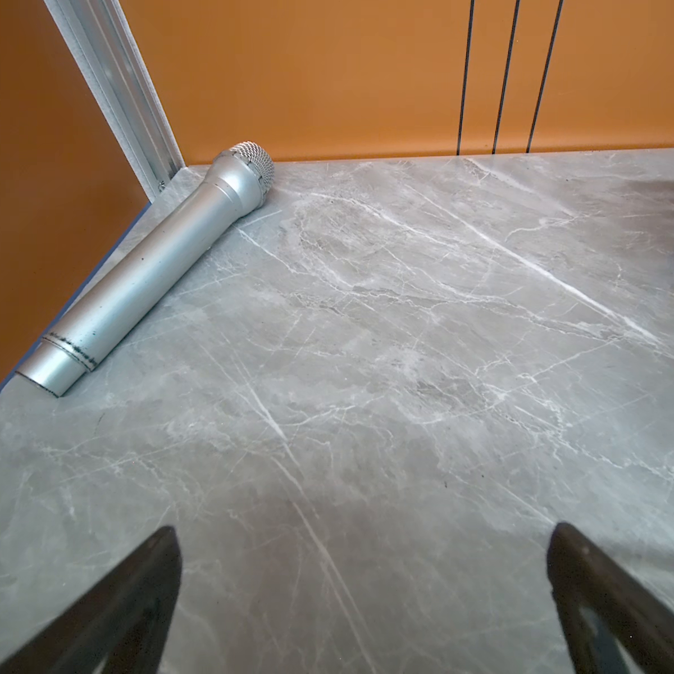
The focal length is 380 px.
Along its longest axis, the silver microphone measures 8.8 inches.
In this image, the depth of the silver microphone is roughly 9.2 inches.
